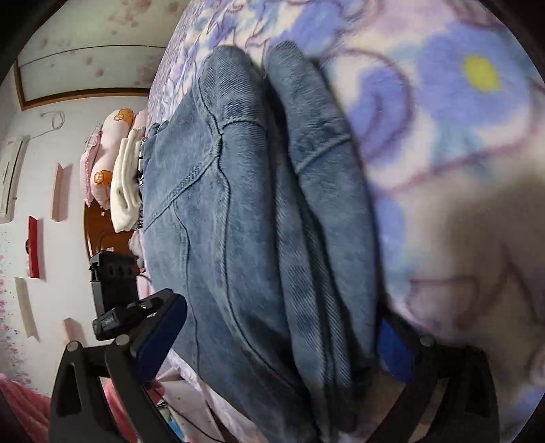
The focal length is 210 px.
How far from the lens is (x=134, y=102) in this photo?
3.038ft
